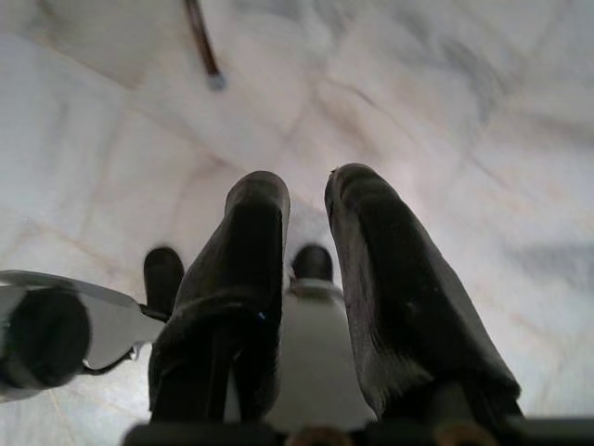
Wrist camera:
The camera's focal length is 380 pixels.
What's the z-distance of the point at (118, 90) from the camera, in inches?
25.7 inches.
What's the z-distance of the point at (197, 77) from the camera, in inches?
25.4 inches.
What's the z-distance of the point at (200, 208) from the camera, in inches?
25.9 inches.
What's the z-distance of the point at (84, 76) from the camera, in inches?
25.9 inches.
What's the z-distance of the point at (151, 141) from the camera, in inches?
25.8 inches.
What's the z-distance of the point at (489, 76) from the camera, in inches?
24.9 inches.
